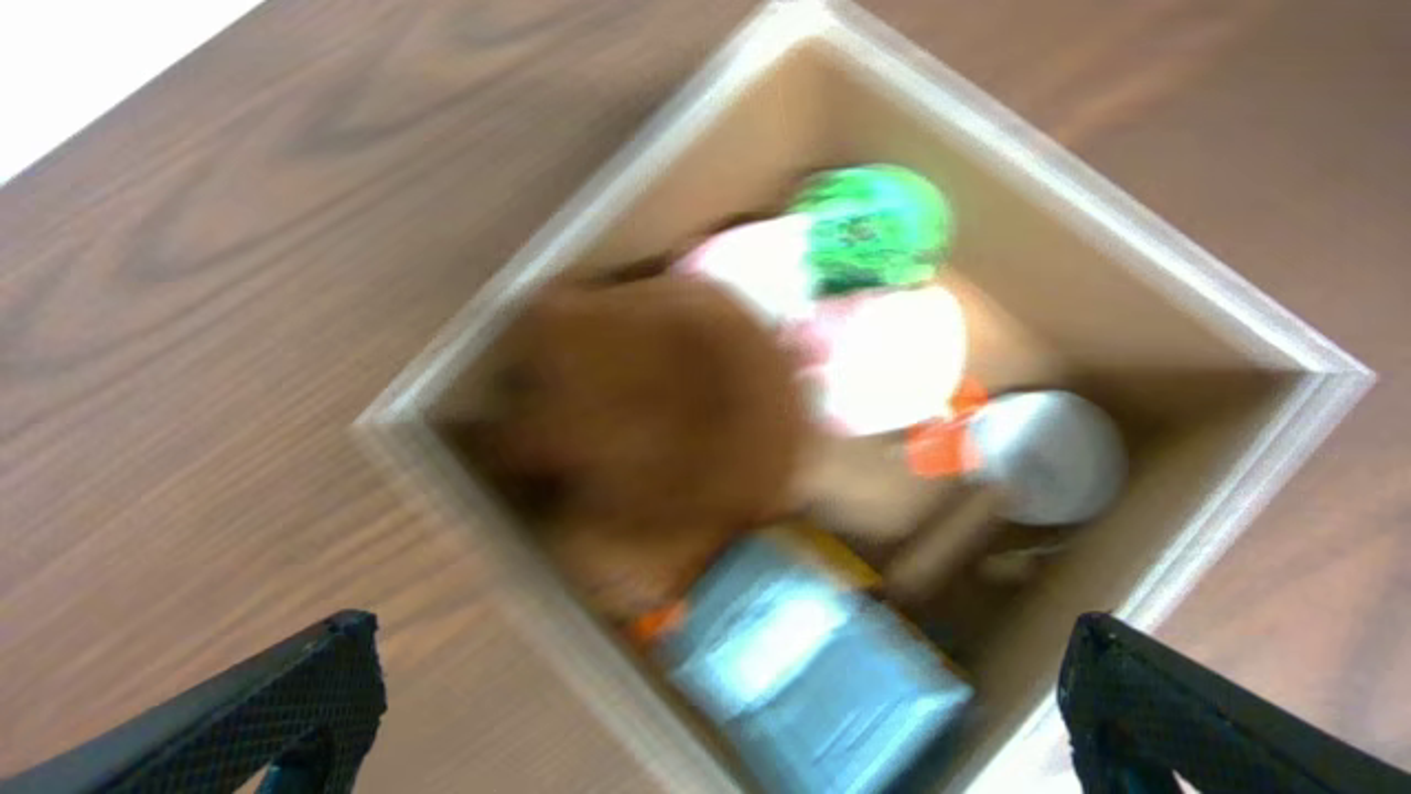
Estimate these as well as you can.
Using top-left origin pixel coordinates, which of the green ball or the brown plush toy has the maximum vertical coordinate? the brown plush toy
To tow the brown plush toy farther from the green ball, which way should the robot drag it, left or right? left
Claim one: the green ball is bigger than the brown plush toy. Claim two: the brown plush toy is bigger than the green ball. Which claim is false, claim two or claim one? claim one
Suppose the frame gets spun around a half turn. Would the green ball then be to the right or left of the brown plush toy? left
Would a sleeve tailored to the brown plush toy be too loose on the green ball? yes
